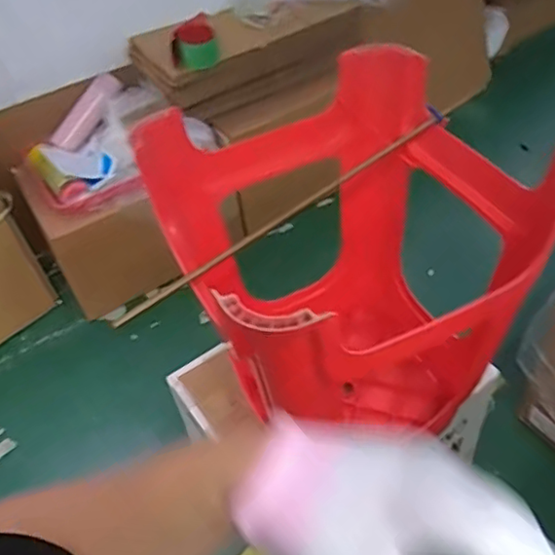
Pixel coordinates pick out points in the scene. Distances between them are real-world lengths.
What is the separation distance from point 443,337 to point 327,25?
1.20 m

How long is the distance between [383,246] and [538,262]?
37.8cm

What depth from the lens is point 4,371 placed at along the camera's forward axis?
143.2 centimetres

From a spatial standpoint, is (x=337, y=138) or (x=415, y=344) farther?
(x=337, y=138)

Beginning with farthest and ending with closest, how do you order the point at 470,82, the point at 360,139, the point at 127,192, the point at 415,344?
1. the point at 470,82
2. the point at 127,192
3. the point at 360,139
4. the point at 415,344

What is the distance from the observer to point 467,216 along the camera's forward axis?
1.46 metres

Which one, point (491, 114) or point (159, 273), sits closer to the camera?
point (159, 273)

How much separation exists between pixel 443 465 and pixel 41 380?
1354mm

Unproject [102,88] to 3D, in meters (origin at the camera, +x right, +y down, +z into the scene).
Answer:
(-0.449, -0.486, 1.526)

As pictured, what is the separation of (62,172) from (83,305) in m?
0.34

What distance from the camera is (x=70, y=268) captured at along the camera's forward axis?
136.9cm

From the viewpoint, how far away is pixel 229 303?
46.3 cm

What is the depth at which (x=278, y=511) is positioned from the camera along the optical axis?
24.8 cm

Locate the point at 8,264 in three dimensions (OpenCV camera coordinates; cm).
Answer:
(-64.5, -3.2, 142.4)

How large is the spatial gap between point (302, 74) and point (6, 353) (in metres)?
1.02

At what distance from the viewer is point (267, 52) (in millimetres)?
1481

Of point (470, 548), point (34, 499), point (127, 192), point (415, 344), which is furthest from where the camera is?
point (127, 192)

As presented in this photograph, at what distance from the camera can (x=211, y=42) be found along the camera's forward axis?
53.35 inches

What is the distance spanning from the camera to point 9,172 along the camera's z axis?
1.53 m

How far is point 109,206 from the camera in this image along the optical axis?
4.421ft

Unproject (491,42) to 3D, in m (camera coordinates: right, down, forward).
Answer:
(0.780, -0.858, 2.169)

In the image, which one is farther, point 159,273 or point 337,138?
point 159,273

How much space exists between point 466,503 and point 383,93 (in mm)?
610
